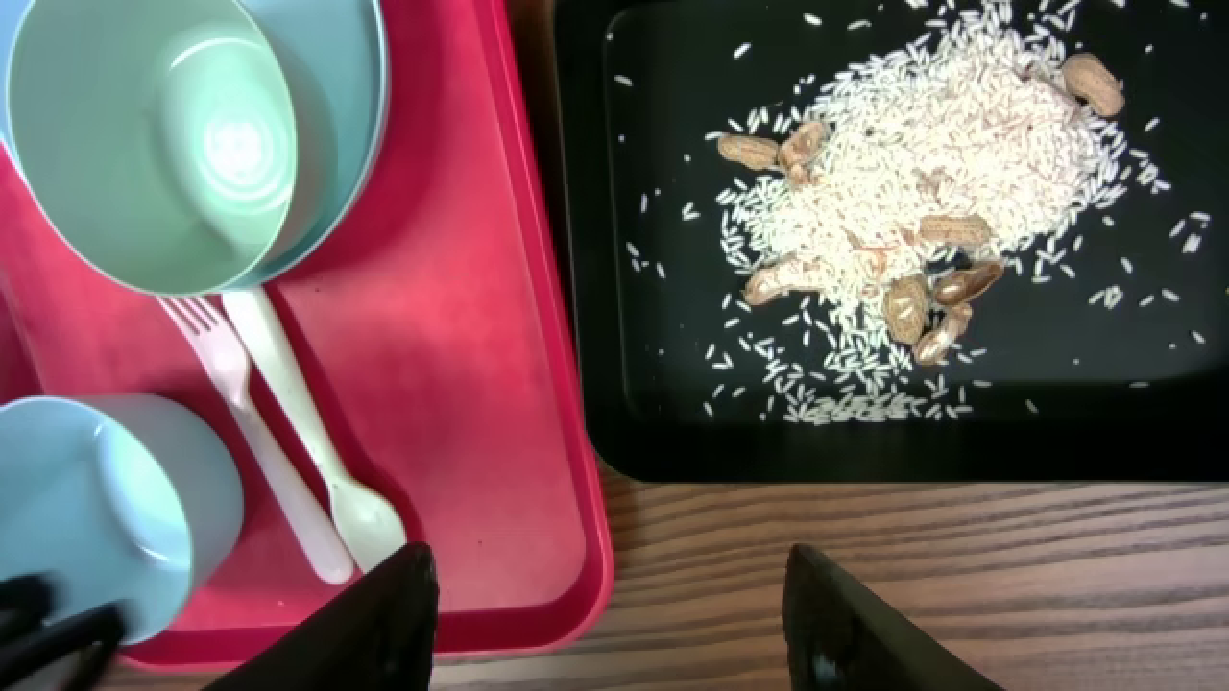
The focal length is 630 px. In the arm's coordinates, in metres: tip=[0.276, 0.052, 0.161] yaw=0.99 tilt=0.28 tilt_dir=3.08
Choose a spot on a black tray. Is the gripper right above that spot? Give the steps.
Black tray: pixel (1110, 432)
Where the gripper would land: (667, 353)
Gap right in the picture ≈ 0.168 m
Gap up in the picture ≈ -0.023 m
Picture right, in the arm's axes = (cos(yaw), sin(yaw)) = (cos(0.99), sin(0.99)) = (0.549, 0.836)
Picture up, in the arm's axes = (-sin(yaw), cos(yaw)) = (-0.836, 0.549)
Move = gap right × picture right + gap up × picture up = 0.168 × (0.549, 0.836) + (-0.023) × (-0.836, 0.549) = (0.111, 0.128) m
Goal = tip + move = (0.276, 0.052) + (0.111, 0.128) = (0.387, 0.180) m
Length of the move = √(0.111² + 0.128²) = 0.169 m
Lined up (within 0.02 m)? 0.169 ≥ 0.02, so no
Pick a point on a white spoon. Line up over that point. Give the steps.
White spoon: pixel (365, 517)
Where the gripper would land: (667, 353)
Gap right in the picture ≈ -0.138 m
Gap up in the picture ≈ -0.082 m
Picture right, in the arm's axes = (cos(yaw), sin(yaw)) = (cos(0.99), sin(0.99)) = (0.549, 0.836)
Picture up, in the arm's axes = (-sin(yaw), cos(yaw)) = (-0.836, 0.549)
Move = gap right × picture right + gap up × picture up = -0.138 × (0.549, 0.836) + (-0.082) × (-0.836, 0.549) = (-0.007, -0.160) m
Goal = tip + move = (0.276, 0.052) + (-0.007, -0.160) = (0.269, -0.108) m
Length of the move = √((-0.007)² + (-0.160)²) = 0.160 m
Already lined up (within 0.02 m)? 0.160 ≥ 0.02, so no
